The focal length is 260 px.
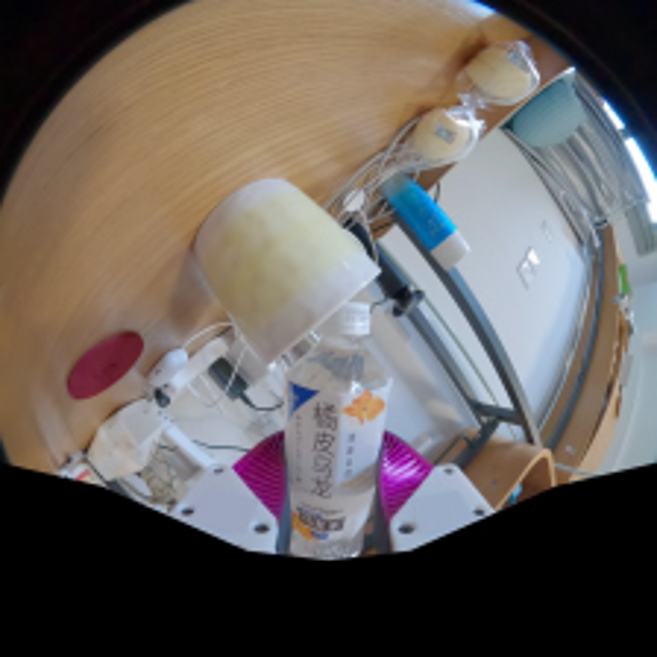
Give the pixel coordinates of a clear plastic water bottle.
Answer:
(335, 435)

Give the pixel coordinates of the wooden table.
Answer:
(177, 133)

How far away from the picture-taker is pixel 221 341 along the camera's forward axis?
37.1 cm

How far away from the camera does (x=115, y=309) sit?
0.108 metres

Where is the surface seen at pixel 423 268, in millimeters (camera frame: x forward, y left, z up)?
(570, -222, 139)

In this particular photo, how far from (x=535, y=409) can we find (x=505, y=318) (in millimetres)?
381

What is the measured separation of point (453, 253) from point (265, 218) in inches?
8.60

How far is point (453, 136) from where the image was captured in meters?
0.138

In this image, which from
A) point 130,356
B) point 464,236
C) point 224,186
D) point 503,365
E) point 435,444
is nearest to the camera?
point 224,186

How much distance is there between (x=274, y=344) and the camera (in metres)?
0.118

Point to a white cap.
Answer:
[356, 318]

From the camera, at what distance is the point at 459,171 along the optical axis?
2.089ft

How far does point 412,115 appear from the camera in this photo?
0.147 metres

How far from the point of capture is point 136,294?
0.119 meters

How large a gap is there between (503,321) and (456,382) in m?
0.285

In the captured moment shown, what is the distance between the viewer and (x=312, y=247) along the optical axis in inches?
4.48

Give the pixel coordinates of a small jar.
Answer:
[447, 133]

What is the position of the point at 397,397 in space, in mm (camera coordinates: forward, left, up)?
(526, -145, -152)

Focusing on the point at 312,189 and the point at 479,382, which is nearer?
the point at 312,189

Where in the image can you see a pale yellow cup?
[280,259]

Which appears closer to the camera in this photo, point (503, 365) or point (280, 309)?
point (280, 309)

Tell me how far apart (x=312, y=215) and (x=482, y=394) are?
2.105ft
